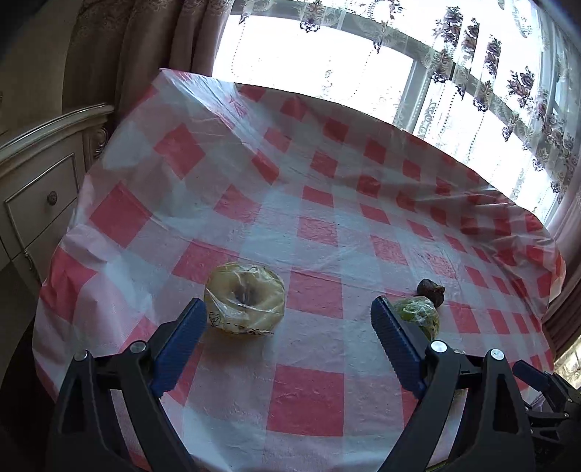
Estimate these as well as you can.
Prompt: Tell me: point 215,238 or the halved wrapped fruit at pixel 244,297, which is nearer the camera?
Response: the halved wrapped fruit at pixel 244,297

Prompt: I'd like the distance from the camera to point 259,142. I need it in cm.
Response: 39.6 cm

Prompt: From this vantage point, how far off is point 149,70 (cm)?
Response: 38.1 cm

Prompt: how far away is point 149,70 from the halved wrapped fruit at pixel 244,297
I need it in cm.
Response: 61.5 cm

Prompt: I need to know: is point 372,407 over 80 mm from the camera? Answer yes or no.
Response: yes

